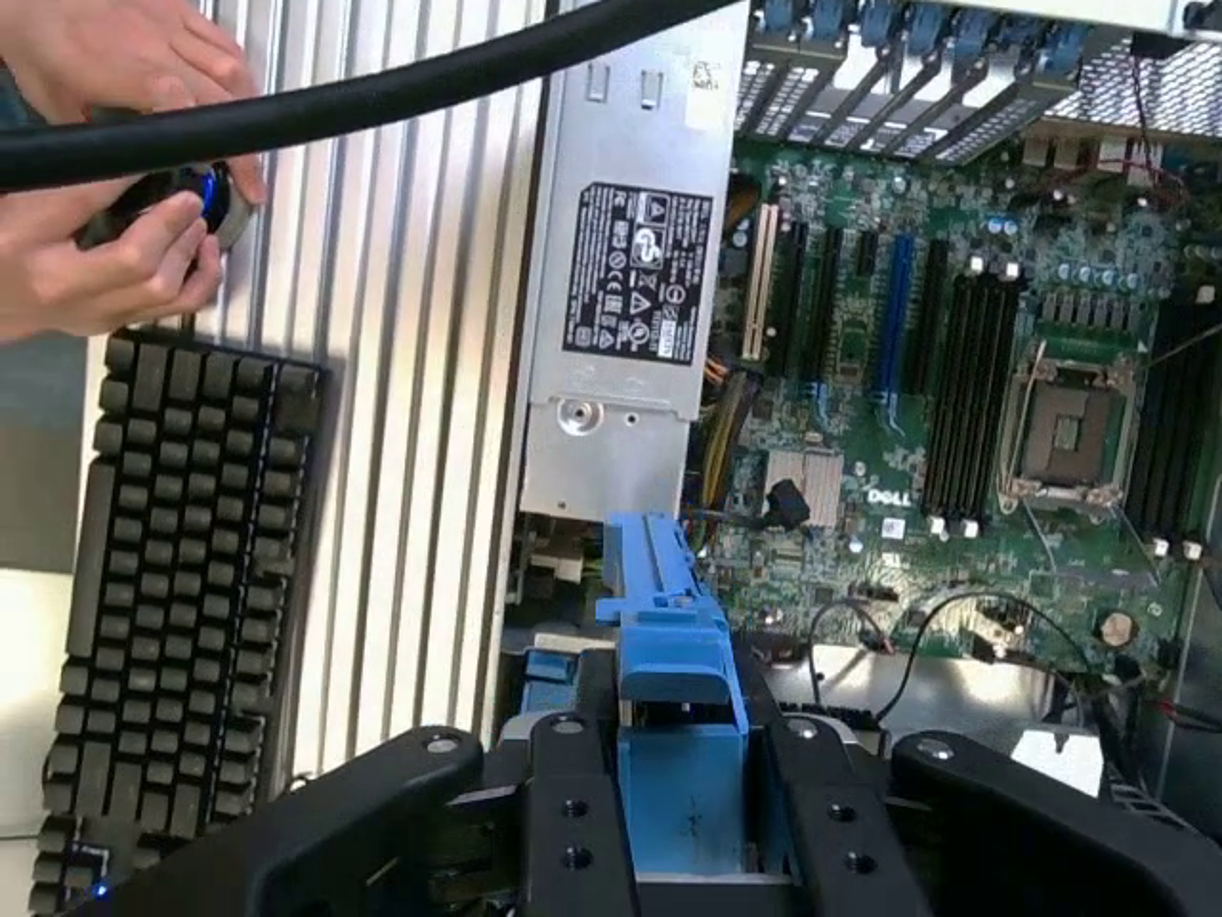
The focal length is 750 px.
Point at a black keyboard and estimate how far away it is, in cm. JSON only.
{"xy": [193, 526], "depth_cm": 43.1}
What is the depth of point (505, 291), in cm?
45.6
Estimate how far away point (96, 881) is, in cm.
46.0
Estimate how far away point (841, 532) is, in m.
0.452
